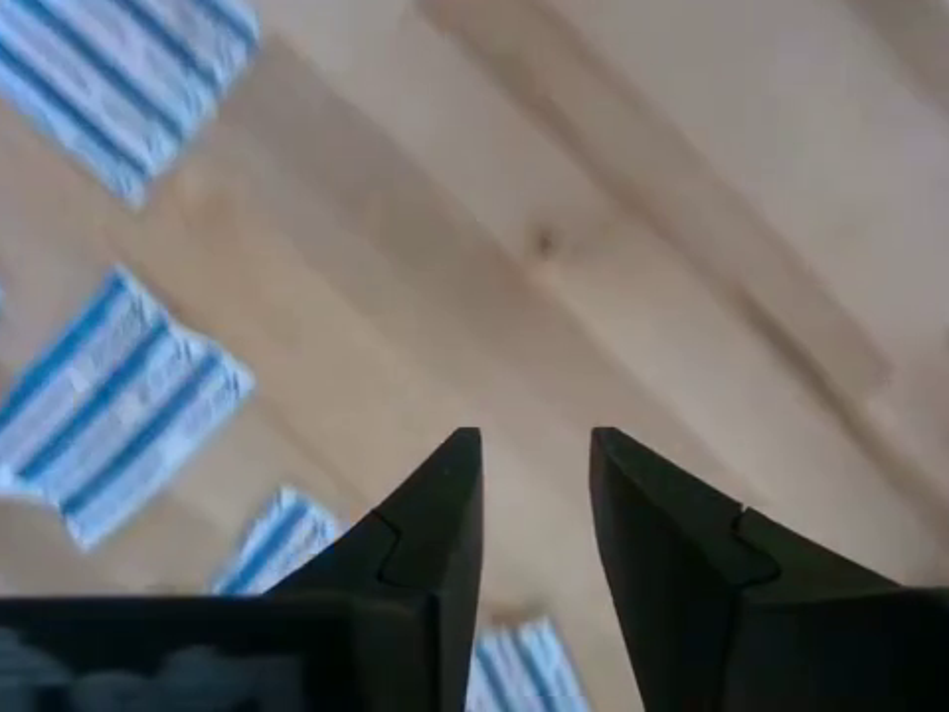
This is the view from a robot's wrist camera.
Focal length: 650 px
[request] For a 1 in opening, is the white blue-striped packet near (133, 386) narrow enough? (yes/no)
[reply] no
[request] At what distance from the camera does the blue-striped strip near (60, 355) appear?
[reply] approximately 20.0 cm
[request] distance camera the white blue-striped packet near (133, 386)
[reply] approximately 20.2 cm
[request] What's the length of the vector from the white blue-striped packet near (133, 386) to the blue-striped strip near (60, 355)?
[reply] approximately 2.4 cm
